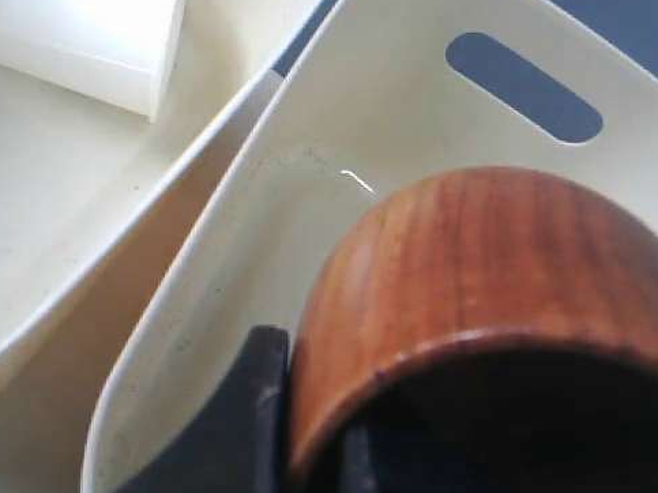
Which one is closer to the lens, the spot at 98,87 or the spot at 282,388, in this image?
The spot at 282,388.
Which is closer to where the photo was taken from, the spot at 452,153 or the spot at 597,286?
The spot at 597,286.
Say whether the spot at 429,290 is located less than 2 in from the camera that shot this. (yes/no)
No.
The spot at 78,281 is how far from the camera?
6 in.
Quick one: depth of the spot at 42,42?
11 in.
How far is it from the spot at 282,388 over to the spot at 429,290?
1 in.
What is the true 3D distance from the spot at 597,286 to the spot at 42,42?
10 in.
